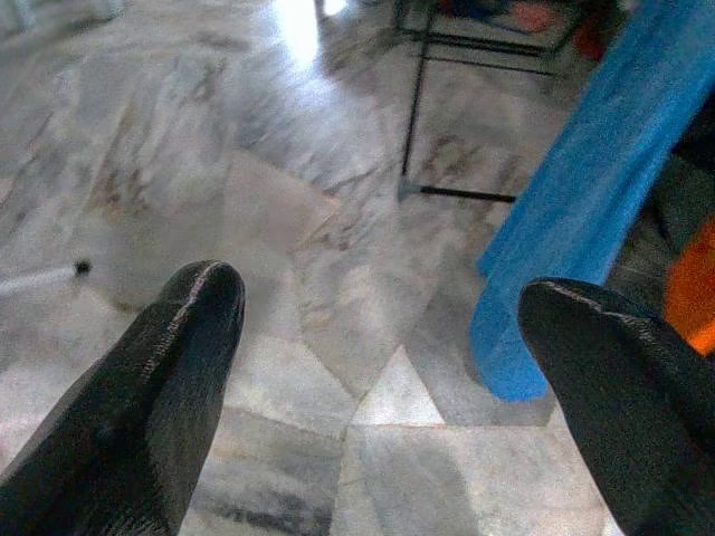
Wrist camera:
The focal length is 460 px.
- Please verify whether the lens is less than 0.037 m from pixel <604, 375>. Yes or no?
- No
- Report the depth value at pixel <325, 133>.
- 1.248 m
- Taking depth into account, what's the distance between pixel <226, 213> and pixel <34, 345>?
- 0.442 m
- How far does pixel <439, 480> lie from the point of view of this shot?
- 0.755 m
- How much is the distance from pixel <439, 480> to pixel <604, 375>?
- 0.765 m
